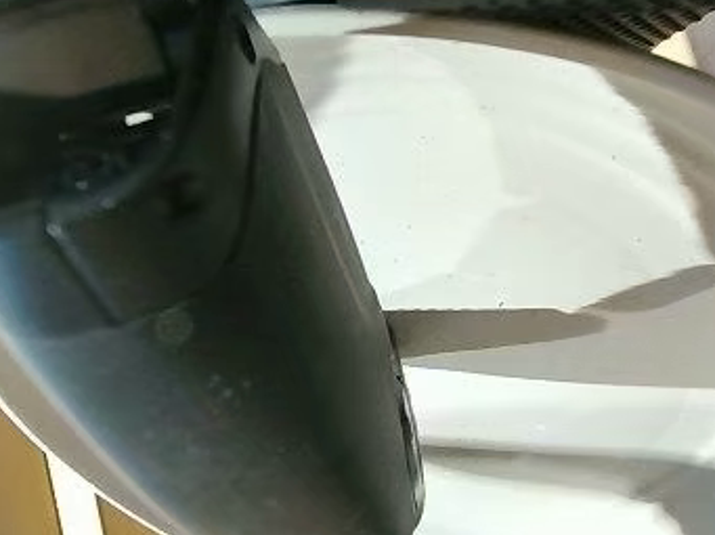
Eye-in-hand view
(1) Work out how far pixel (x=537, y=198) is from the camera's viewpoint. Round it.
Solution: 4 inches
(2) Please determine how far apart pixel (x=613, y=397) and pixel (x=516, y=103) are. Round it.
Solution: 3 inches
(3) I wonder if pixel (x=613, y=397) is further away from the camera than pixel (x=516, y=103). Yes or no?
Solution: yes
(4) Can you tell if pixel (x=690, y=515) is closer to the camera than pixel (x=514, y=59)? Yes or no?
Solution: no
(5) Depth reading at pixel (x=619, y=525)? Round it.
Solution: 6 inches
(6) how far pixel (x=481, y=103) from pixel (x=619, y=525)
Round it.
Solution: 5 inches
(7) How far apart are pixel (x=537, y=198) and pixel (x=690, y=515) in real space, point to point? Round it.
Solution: 4 inches
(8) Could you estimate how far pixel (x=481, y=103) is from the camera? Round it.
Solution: 4 inches
